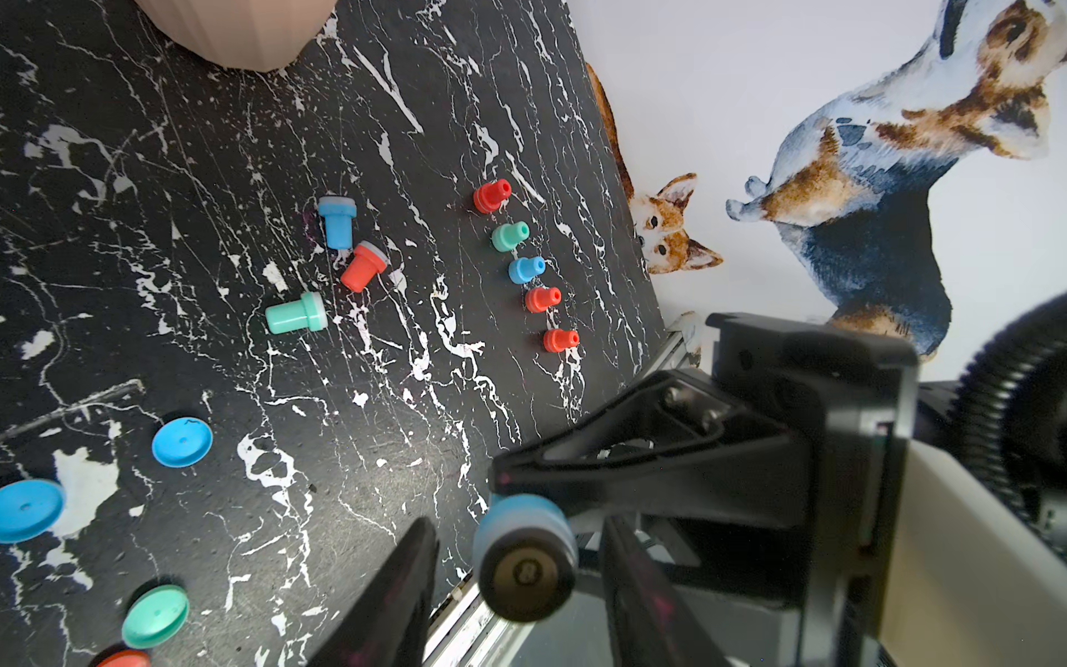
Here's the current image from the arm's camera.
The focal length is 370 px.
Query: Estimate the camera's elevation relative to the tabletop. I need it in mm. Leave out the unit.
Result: 309
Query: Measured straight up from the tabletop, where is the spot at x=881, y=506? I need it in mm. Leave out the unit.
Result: 297
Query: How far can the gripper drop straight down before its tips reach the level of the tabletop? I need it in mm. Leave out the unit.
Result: 234
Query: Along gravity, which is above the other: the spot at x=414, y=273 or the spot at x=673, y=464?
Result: spot at x=673, y=464
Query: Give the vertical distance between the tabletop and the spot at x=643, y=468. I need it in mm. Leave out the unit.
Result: 254
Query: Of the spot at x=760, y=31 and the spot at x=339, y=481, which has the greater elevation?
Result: spot at x=760, y=31
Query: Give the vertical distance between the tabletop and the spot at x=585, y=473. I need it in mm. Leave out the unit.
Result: 241
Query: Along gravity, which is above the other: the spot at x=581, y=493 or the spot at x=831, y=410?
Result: spot at x=831, y=410
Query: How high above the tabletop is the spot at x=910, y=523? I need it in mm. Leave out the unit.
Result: 302
